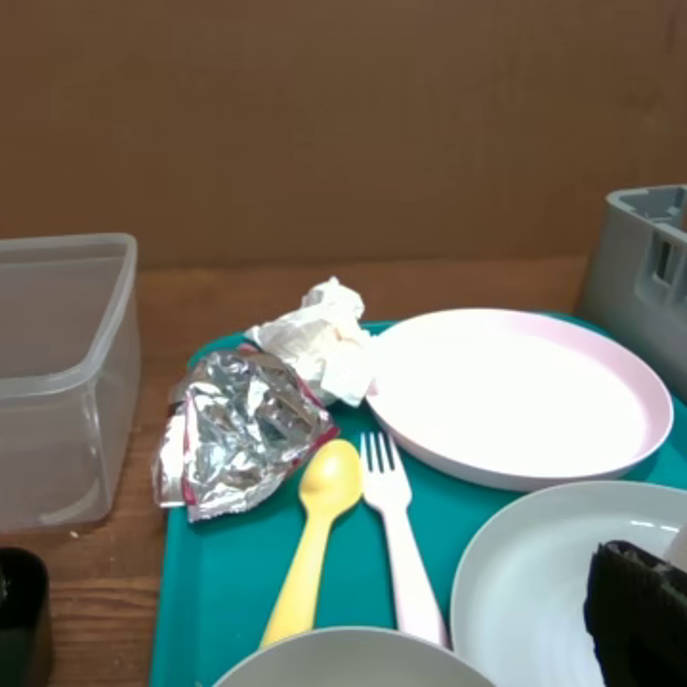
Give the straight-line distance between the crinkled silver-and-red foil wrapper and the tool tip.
22.8cm.
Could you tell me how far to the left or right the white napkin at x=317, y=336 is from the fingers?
1.3cm to the right.
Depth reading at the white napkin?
37.8cm.
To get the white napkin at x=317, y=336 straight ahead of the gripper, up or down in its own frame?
Down.
